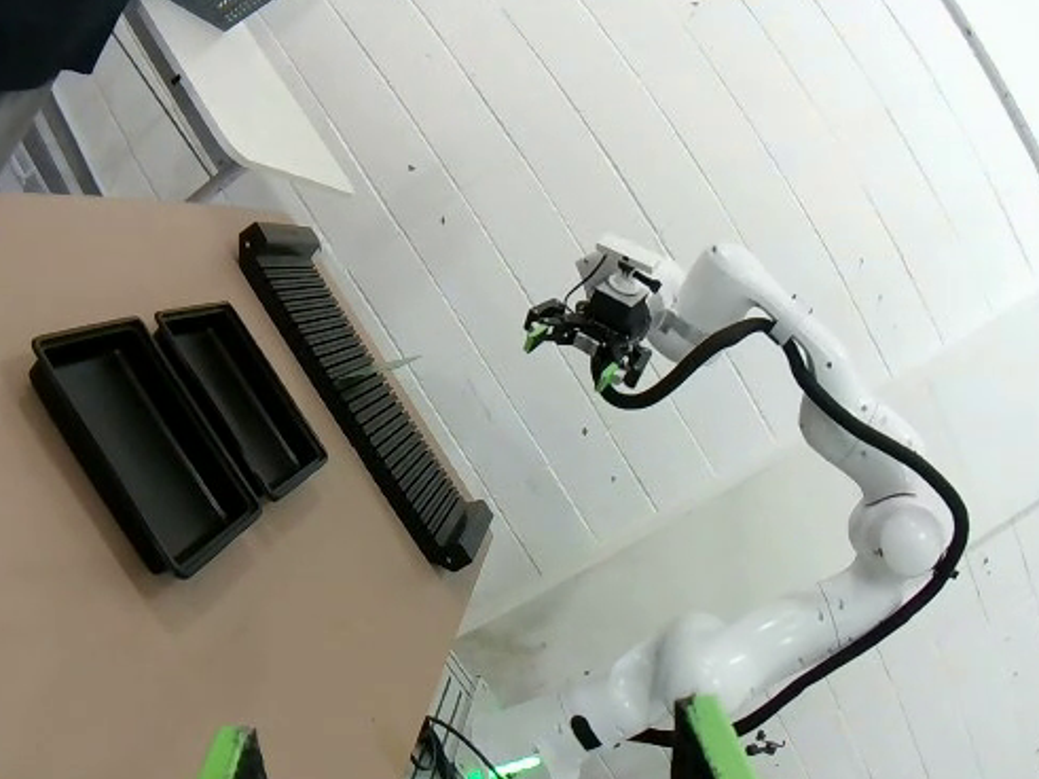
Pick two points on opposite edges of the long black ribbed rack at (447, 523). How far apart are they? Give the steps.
Physical size ≈ 46.9 cm
Edges: (260, 225), (472, 559)
Apparent size = √((472 - 260)² + (559 - 225)²) = 396 px
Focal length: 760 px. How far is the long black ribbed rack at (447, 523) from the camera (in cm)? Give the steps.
Distance from the camera = focal length × physical size / apparent size = 760 × 46.9 / 396 = 90.0 cm
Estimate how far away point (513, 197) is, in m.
1.90
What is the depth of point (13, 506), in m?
0.39
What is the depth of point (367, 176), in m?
1.95
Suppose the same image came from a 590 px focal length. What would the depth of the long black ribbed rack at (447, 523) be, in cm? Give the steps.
Distance from the camera = focal length × physical size / apparent size = 590 × 46.9 / 396 = 69.9 cm
